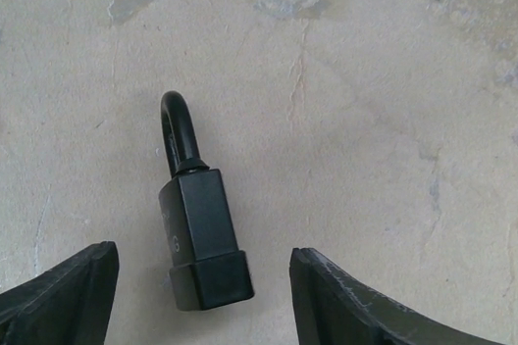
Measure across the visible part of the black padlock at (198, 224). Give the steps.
Physical span: about 8.4 cm
Edges: (168, 92), (217, 306)
Apparent span = sqrt((217 - 168)^2 + (306 - 92)^2) = 220 px
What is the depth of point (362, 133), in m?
0.226
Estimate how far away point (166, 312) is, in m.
0.191
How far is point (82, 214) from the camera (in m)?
0.189
